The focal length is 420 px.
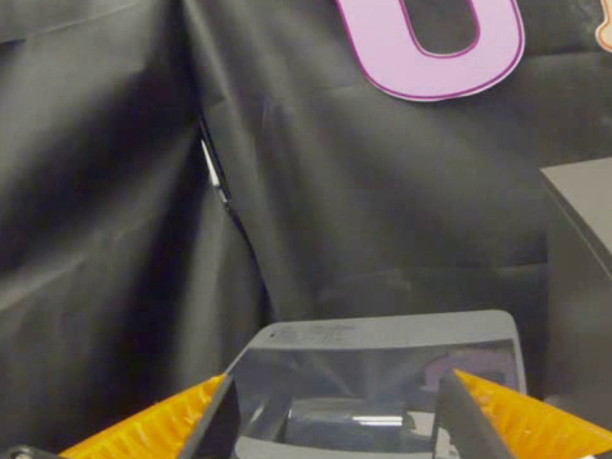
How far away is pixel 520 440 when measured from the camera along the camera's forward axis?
87 mm

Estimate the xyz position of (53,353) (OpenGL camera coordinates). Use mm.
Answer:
(-220, -123, -299)

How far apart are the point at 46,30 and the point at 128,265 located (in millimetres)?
242

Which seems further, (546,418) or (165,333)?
(165,333)

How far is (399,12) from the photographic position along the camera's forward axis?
262 millimetres

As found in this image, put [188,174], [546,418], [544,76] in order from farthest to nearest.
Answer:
[188,174]
[544,76]
[546,418]

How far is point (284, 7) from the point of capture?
0.920 feet

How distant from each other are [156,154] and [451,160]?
0.789 ft

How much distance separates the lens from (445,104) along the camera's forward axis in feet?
0.933

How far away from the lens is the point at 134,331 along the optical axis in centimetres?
35.9

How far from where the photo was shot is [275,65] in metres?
0.300

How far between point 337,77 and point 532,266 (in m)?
0.229

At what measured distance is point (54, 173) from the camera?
29.8cm

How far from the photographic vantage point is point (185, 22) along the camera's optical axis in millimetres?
310

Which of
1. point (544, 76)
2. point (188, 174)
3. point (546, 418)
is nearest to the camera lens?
point (546, 418)

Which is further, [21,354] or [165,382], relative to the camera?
[165,382]

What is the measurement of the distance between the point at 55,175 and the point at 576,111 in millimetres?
414

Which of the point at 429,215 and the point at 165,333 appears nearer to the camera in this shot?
the point at 429,215

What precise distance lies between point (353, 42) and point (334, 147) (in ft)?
0.306

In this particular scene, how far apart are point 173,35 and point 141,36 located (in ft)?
0.097

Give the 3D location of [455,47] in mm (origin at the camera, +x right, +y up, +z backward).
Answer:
(108, 153, -267)

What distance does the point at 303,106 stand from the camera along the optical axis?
30.6 centimetres

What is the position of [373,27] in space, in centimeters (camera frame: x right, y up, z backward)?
(4.7, 17.0, -27.2)
